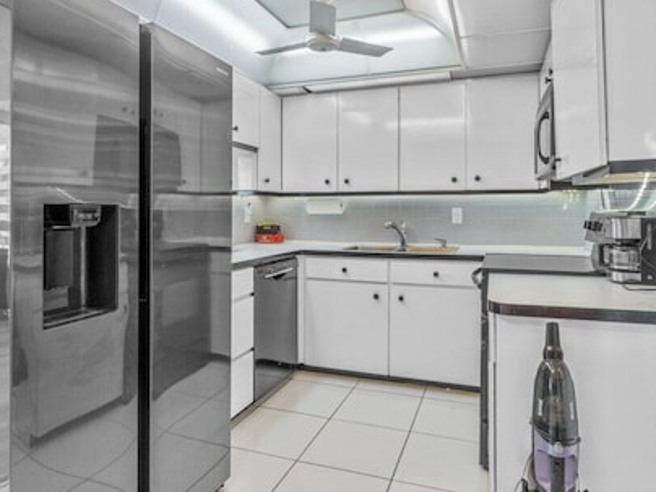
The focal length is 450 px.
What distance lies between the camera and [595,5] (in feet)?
4.25

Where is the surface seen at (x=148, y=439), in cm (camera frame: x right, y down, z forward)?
(-61, 65, 160)

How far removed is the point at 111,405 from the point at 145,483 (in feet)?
1.17

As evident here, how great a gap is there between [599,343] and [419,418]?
153 centimetres

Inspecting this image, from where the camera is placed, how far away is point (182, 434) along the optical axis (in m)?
1.75

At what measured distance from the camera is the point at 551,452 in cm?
131

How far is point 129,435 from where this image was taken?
153 centimetres

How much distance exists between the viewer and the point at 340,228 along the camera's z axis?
12.8 feet

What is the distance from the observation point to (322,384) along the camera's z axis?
3.21 metres

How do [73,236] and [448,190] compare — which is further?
[448,190]

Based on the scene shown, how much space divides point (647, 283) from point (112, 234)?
1886mm

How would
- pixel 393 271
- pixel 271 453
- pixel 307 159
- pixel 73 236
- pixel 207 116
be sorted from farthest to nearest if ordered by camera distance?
pixel 307 159 → pixel 393 271 → pixel 271 453 → pixel 207 116 → pixel 73 236

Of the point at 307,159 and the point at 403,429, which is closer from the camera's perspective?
the point at 403,429

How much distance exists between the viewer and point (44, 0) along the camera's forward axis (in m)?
1.13

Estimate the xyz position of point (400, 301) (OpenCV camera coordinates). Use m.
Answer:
(0.50, 0.37, 3.10)

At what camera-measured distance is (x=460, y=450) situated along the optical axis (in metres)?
2.32

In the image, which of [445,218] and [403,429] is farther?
[445,218]

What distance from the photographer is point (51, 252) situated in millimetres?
1298

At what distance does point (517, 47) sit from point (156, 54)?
2082mm

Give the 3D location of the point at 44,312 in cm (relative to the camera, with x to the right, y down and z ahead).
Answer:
(-80, 18, 131)

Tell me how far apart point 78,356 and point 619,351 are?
158cm

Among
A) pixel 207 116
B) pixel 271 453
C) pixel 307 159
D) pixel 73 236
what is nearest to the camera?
pixel 73 236

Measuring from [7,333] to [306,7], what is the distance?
2.56m
